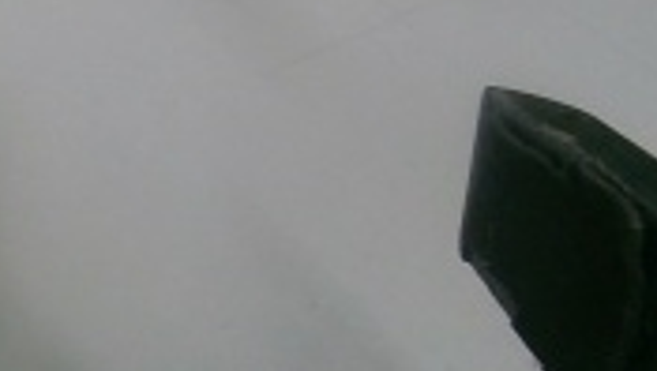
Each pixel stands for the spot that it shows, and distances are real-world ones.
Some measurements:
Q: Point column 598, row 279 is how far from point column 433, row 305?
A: distance from point column 433, row 305 to point column 598, row 279 is roughly 9.3 cm
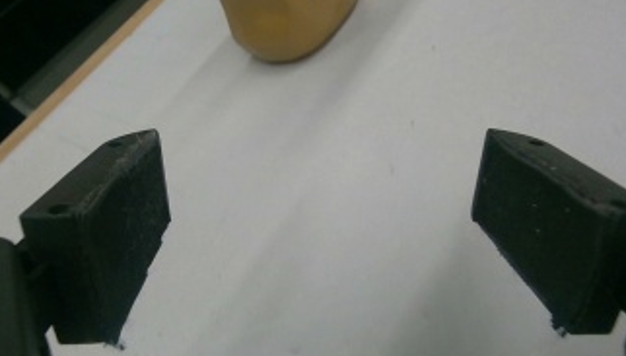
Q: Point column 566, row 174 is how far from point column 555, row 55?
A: distance from point column 555, row 55 to point column 566, row 174 is roughly 11.5 cm
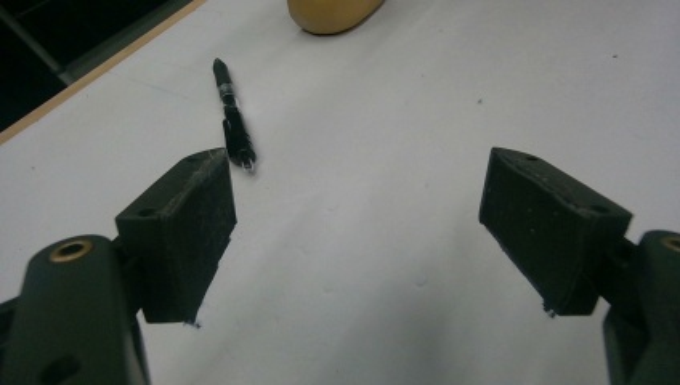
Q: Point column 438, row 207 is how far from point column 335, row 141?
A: distance from point column 335, row 141 to point column 438, row 207 is roughly 7.1 cm
